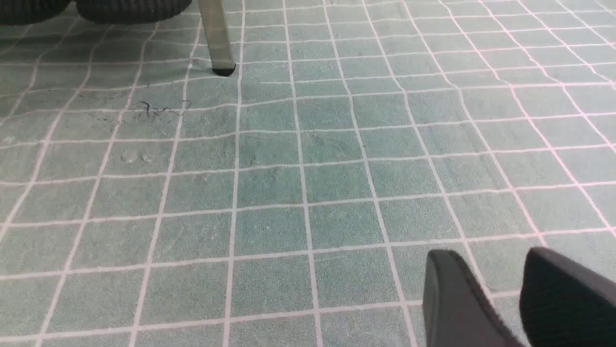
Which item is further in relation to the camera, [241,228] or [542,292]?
[241,228]

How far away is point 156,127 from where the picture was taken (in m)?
0.346

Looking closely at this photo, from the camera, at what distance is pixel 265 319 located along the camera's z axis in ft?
0.736

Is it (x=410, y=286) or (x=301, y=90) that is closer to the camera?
(x=410, y=286)

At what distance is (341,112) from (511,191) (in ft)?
0.465

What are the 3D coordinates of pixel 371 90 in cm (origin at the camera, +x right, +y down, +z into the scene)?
(5.5, -7.5, 38.3)

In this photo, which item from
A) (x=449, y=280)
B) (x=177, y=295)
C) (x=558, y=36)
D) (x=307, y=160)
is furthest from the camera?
(x=558, y=36)

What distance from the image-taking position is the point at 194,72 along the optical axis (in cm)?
40.9

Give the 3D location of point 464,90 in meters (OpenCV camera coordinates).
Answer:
(0.136, -0.075, 0.381)

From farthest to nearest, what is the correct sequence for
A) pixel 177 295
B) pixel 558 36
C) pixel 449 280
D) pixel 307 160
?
pixel 558 36 > pixel 307 160 > pixel 177 295 > pixel 449 280

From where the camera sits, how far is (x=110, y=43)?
1.494ft

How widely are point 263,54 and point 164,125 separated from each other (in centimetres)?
13.5

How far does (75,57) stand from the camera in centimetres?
43.4

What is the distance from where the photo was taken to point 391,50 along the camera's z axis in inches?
17.12

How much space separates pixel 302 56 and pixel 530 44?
23.1cm

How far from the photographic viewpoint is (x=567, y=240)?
26.1 centimetres

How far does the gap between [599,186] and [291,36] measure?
312 millimetres

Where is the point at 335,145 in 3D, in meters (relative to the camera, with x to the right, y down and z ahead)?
(0.020, -0.023, 0.327)

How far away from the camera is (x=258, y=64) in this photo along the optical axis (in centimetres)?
41.8

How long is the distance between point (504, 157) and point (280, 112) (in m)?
0.175

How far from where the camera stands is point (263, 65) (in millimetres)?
416

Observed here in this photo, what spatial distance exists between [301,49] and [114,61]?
0.599ft

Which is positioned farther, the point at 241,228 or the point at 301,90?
the point at 301,90
